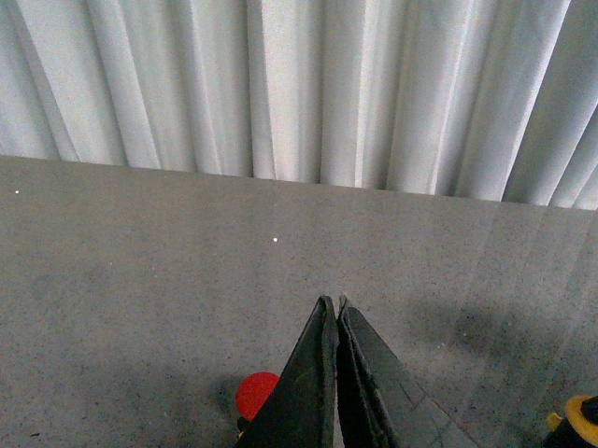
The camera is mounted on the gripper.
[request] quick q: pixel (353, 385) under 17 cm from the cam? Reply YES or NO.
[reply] YES
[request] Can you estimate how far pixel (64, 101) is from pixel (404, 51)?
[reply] 61.1 cm
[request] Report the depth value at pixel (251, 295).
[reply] 45.9 cm
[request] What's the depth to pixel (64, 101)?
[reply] 68.3 cm
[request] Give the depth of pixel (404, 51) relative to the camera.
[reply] 58.8 cm
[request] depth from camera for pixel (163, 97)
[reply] 68.5 cm
